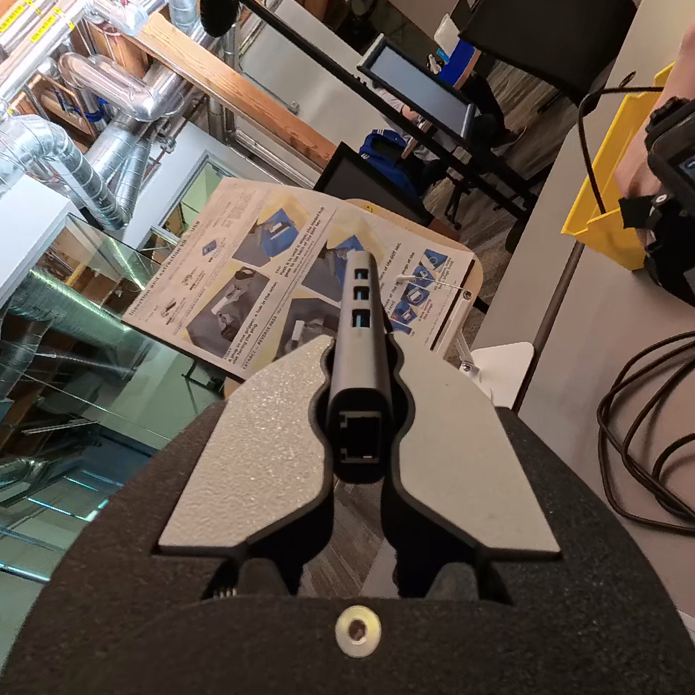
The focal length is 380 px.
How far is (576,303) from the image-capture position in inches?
19.89

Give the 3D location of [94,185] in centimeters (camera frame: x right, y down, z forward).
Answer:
(-173.6, -111.0, 276.9)

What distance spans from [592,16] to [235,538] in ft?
5.76

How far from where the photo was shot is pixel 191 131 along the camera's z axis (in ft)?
13.21

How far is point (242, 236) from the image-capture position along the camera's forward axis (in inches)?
22.21

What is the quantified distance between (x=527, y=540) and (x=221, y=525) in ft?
0.17

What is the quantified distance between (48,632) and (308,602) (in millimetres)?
36

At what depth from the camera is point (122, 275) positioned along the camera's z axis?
3786mm

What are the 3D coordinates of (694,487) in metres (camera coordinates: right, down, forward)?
(0.268, 0.108, 0.278)

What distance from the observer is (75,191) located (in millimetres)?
2756

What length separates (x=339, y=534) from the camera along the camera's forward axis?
2377mm

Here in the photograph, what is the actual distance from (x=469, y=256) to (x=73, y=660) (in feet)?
1.70

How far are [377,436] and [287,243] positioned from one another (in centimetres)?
48.5

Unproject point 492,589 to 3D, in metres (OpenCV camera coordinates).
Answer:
(0.023, 0.039, 0.058)

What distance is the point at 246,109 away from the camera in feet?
9.46

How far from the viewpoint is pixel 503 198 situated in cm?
205.6

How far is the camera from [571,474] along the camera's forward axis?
7.4cm
